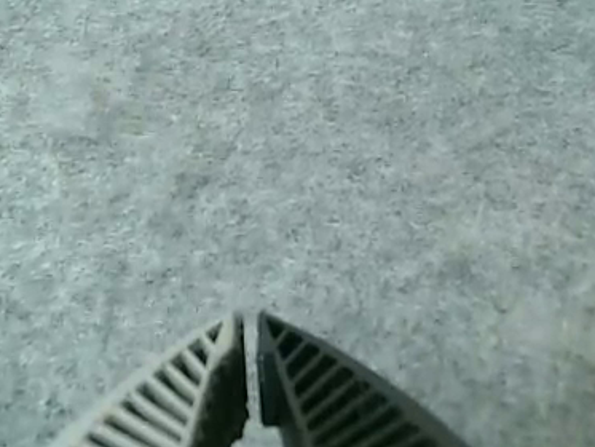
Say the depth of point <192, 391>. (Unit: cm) ~10.7 cm
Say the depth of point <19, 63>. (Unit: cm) ~26.6 cm
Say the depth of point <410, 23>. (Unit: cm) ~25.3 cm
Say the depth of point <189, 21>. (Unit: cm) ~26.7 cm
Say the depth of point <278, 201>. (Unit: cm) ~22.0 cm
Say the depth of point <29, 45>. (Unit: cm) ~27.1 cm
